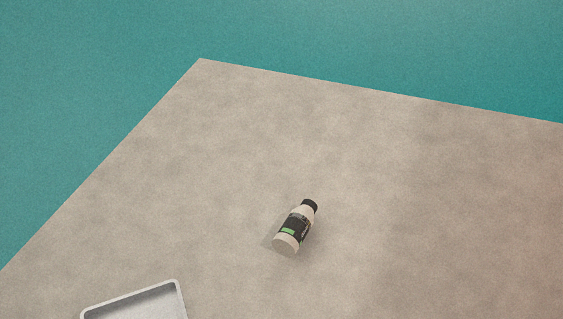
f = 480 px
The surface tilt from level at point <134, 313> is 0°.
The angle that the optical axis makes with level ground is 44°.
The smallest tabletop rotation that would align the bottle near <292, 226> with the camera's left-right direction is 62°.
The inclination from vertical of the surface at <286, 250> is 0°.
